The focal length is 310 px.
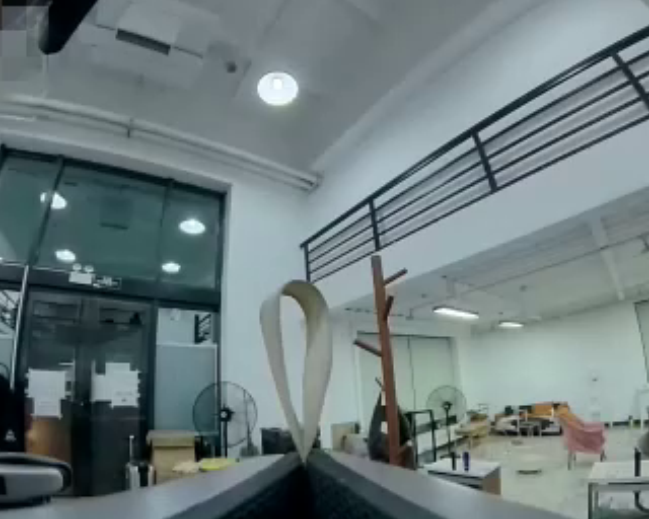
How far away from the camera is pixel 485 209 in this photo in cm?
257.8

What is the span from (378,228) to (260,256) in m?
1.86

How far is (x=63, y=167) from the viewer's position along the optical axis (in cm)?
369.4

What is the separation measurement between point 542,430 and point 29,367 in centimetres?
885.9

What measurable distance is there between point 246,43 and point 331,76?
133.4 centimetres

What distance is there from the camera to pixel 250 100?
4755 millimetres

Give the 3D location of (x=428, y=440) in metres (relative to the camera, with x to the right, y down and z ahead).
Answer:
(1.906, 3.166, 4.718)

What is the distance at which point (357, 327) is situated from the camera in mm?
5283

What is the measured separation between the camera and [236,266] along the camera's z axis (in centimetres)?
435.8

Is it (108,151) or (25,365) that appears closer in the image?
(25,365)

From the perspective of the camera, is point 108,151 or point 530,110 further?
point 108,151

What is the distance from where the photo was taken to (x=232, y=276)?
4.26m

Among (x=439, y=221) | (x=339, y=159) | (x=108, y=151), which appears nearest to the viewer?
(x=439, y=221)

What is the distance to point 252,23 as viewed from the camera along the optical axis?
11.814 feet

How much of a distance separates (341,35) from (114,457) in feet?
20.23

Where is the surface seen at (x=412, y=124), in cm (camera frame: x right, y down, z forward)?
(111.7, -173.0, 378.0)

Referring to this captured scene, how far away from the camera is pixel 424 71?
3.60 m

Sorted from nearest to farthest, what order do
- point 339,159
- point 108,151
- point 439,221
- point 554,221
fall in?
point 554,221 → point 439,221 → point 108,151 → point 339,159

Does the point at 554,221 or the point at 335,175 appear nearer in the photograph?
the point at 554,221

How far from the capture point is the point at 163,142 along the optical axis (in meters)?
4.23

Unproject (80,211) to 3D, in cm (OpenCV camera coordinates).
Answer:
(-342.6, -78.3, 365.4)

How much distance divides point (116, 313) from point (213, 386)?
1625mm

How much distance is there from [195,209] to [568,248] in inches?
199.59
